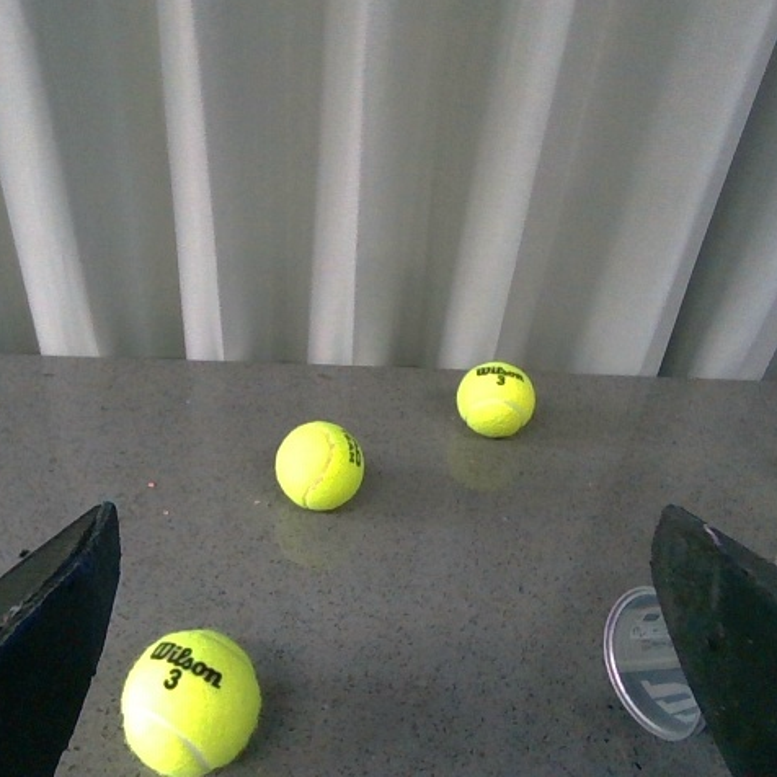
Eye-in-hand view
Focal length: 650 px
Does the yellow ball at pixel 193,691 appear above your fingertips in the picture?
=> no
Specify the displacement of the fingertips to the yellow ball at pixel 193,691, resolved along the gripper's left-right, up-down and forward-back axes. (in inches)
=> left 2.7 inches, down 8.0 inches and forward 4.6 inches
